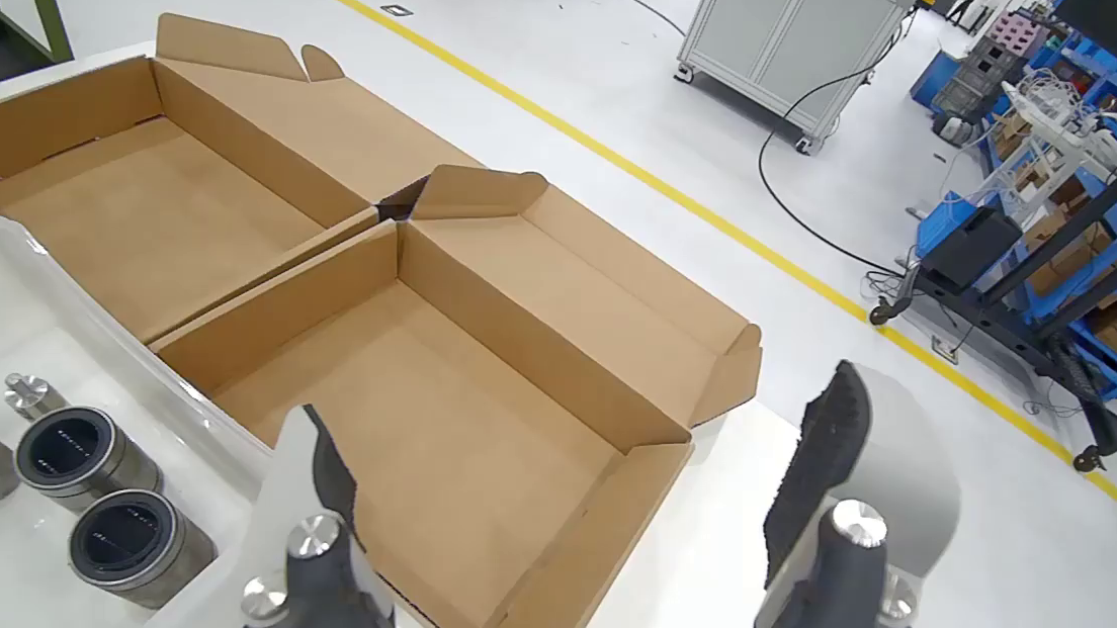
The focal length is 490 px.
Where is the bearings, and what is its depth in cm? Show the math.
Position in the image: (137, 531)
Opposite edges: (92, 505), (178, 591)
Size in the image = √((178 - 92)² + (591 - 505)²) = 122 px
True size ≈ 6.5 cm
Distance from the camera = focal length × true size / size in the image = 490 × 6.5 / 122 = 26.1 cm
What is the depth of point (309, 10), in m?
1.914
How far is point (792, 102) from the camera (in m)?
2.625
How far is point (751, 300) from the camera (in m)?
1.720
